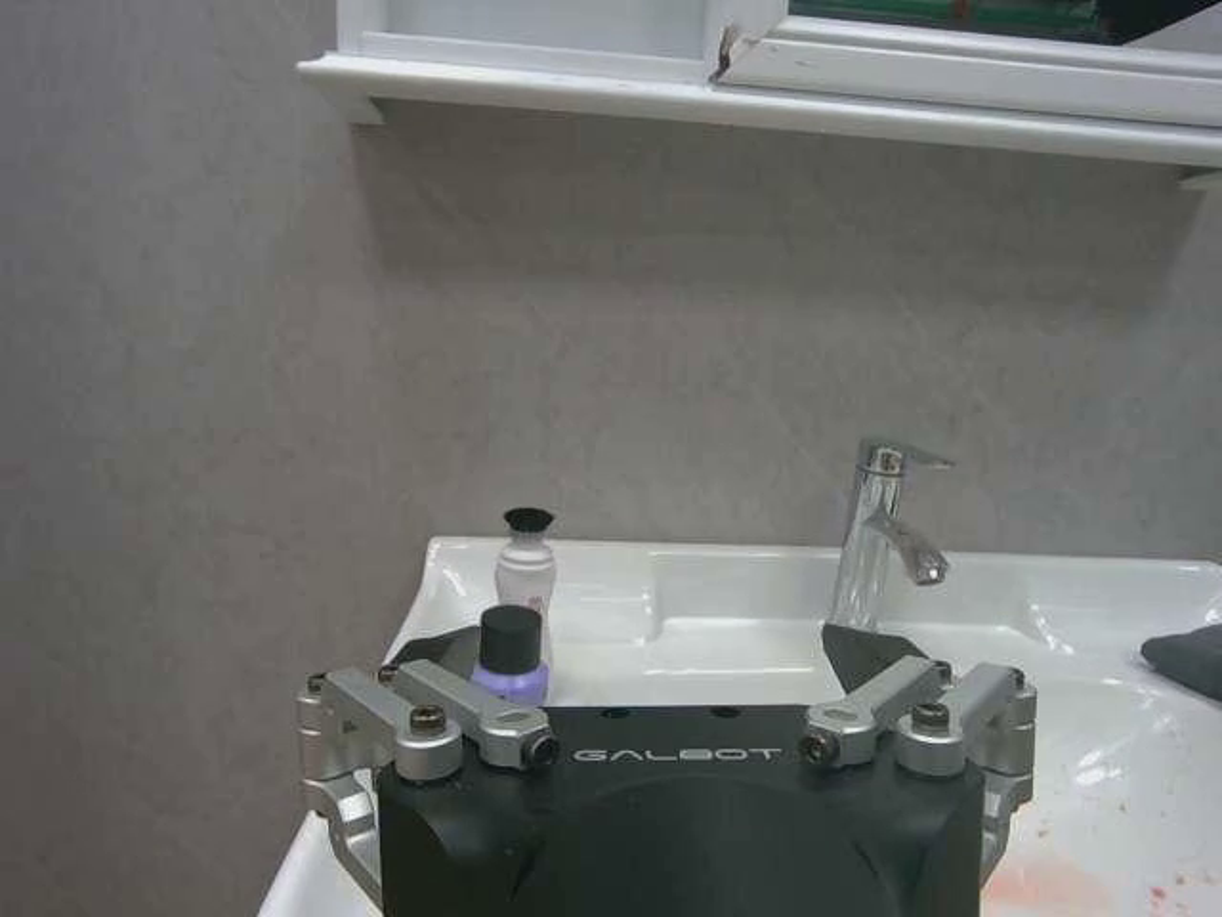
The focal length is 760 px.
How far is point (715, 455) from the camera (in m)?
0.717
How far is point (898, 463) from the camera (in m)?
0.637
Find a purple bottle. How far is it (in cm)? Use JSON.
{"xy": [510, 669], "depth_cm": 41.5}
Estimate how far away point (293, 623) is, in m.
0.711
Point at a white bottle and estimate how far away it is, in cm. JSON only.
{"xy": [527, 562], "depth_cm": 51.2}
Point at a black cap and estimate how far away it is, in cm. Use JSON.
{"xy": [510, 629], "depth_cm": 40.8}
